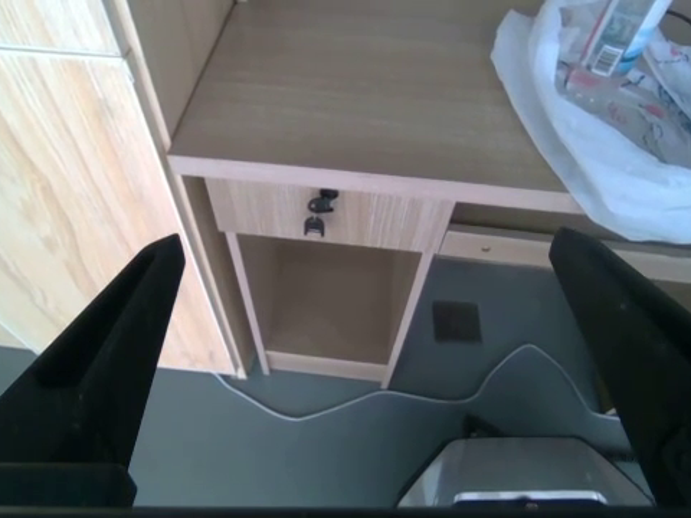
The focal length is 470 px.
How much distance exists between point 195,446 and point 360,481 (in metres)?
0.341

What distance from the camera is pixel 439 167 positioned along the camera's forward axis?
49.1 centimetres

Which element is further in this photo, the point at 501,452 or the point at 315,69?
the point at 501,452

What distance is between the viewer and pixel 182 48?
0.491 meters

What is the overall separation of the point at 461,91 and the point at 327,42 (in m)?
0.184

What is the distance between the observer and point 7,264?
66.3cm

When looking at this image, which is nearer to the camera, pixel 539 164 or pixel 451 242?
pixel 539 164

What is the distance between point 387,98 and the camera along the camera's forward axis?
1.810ft

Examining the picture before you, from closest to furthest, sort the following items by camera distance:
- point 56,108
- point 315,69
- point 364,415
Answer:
point 56,108 → point 315,69 → point 364,415

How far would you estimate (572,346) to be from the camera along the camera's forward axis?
1112 mm

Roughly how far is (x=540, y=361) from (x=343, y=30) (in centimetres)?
82.2

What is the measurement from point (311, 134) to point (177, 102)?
0.474 ft

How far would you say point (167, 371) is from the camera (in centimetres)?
103.3

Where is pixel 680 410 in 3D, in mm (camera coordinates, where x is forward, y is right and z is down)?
(87, 59, 27)

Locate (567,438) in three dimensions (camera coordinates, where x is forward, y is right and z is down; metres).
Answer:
(0.963, 0.443, 0.359)

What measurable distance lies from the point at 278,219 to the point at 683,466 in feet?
1.621

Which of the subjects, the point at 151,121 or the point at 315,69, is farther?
the point at 315,69

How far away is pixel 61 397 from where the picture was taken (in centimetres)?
7.7

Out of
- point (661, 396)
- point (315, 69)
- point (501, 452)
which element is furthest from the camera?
point (501, 452)

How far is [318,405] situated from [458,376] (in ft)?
1.027

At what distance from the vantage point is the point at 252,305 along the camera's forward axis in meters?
0.775

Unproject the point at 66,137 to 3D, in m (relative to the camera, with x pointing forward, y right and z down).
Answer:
(0.464, -0.280, -0.122)

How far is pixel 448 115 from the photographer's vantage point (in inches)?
21.31
